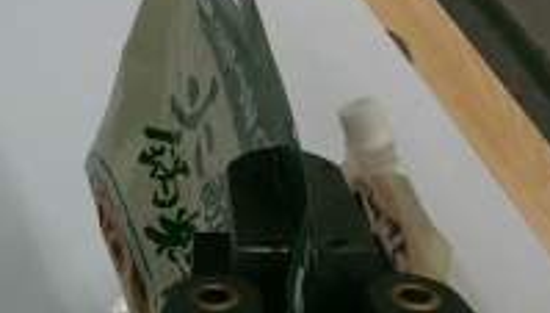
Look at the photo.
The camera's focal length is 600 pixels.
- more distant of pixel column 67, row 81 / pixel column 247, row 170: pixel column 67, row 81
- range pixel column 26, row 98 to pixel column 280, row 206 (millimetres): 311
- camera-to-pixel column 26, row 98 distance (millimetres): 357
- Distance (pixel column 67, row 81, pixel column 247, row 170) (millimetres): 303
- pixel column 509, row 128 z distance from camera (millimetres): 509
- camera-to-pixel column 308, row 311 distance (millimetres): 79
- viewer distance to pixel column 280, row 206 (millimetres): 91
